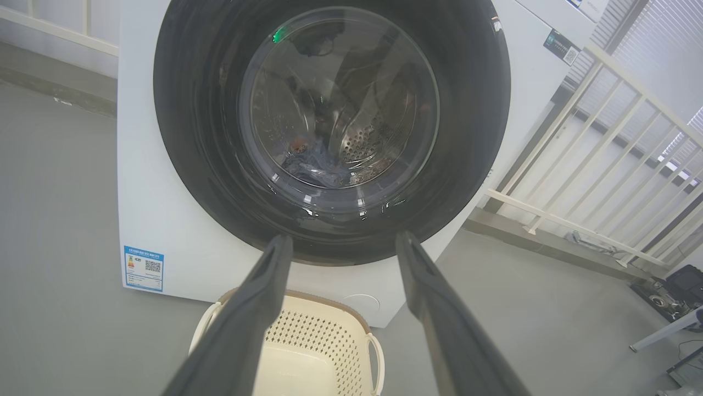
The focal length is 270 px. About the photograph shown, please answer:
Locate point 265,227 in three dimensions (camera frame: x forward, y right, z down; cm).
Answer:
(43.1, -14.1, 2.4)

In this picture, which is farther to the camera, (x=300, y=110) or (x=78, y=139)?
(x=78, y=139)

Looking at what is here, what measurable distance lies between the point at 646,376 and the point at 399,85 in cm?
153.9

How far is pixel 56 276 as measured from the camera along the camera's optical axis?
0.48 m

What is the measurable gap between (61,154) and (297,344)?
883mm

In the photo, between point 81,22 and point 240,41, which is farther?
point 81,22

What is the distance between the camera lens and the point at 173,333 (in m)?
0.49

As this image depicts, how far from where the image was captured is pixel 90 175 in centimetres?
72.3

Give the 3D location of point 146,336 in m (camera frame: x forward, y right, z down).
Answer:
(0.472, -0.374, 0.225)

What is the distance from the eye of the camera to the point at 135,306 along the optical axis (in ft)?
1.66

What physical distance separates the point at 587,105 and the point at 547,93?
1423 millimetres

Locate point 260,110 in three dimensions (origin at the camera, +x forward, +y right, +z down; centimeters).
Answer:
(38.7, -13.5, -14.8)

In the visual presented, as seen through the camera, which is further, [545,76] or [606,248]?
[606,248]

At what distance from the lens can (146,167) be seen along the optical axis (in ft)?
1.27

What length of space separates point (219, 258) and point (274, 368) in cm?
24.4

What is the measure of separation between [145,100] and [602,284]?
2.40m

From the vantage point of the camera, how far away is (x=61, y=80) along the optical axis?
3.079 feet

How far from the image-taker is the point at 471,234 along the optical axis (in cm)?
149.7

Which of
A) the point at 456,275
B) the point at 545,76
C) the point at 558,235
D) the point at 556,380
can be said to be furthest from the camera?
the point at 558,235

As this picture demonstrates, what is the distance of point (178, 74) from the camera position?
0.30m

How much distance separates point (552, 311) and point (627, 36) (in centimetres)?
134.4

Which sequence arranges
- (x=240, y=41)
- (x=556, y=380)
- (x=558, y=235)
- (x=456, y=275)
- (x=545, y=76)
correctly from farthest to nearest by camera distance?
(x=558, y=235)
(x=456, y=275)
(x=556, y=380)
(x=545, y=76)
(x=240, y=41)

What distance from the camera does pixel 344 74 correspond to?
0.37 metres
